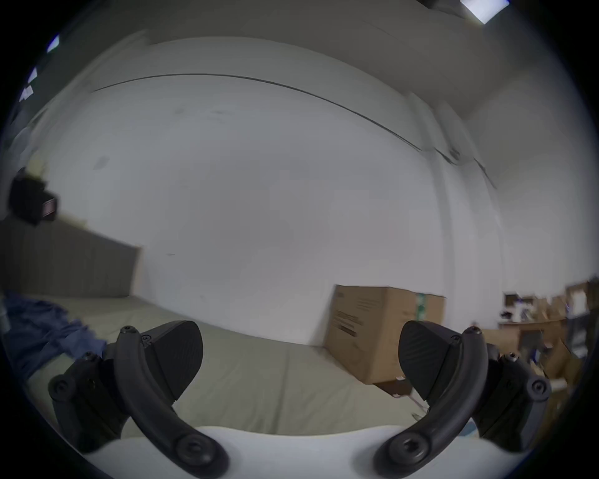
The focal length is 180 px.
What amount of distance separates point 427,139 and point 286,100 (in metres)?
2.395

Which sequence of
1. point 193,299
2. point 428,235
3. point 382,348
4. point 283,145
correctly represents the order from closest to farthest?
point 382,348
point 193,299
point 283,145
point 428,235

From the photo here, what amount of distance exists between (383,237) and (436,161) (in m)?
1.963

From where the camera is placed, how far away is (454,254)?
1763 mm

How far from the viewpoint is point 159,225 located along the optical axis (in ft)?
3.569

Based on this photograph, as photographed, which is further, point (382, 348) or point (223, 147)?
point (223, 147)

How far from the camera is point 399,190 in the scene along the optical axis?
1.846m

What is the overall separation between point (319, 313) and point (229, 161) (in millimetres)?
1463

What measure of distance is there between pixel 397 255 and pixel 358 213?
0.578m

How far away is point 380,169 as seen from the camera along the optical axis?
1.843 meters

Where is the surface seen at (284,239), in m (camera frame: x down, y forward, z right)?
(0.002, 1.333, -0.113)

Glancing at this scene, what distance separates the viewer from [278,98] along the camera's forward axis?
1.767m

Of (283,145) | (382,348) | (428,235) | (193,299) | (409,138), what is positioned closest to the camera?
(382,348)

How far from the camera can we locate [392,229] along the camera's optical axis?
1.643m

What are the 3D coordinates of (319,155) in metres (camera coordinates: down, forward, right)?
(-0.842, 1.642, 0.204)

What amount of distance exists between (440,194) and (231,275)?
2.873m

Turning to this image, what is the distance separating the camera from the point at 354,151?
5.932 feet

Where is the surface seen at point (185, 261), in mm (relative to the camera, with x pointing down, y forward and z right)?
(156, 1095, -811)

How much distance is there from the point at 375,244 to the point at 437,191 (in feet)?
5.501

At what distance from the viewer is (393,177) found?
6.151 ft

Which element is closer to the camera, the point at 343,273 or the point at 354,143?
the point at 343,273

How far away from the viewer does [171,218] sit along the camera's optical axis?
3.706 ft

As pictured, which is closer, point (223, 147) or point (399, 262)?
point (223, 147)
